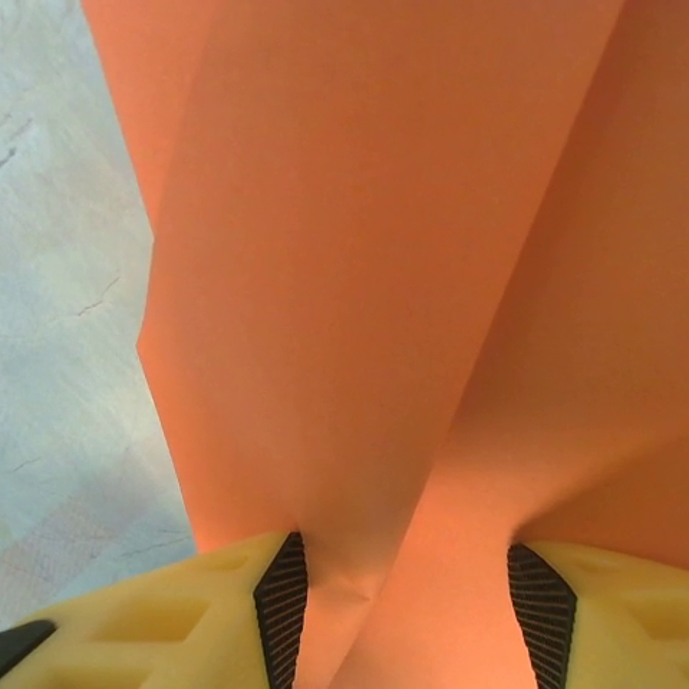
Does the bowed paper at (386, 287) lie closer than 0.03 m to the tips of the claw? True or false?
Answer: false
